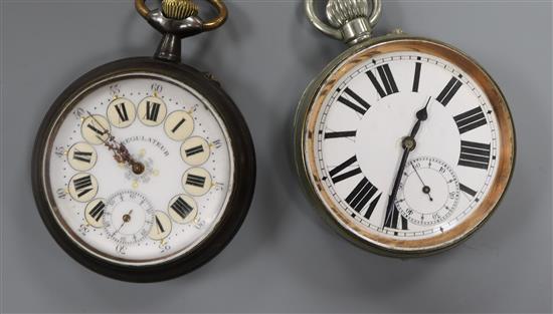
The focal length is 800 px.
Q1. Distance from the point at <388, 136> to the bezel at pixel <234, 196>? No need to be exact. Don't use digits.
A1. five centimetres

Q2. Distance from the watch dial at pixel <382, 147> to the subsidiary seconds dial at pixel <427, 192>? No need to be exact. Don't use digits.
A2. two centimetres

Q3. Distance from the point at <415, 67> to the point at <233, 7>? No need to be exact. Don't use digits.
A3. six centimetres

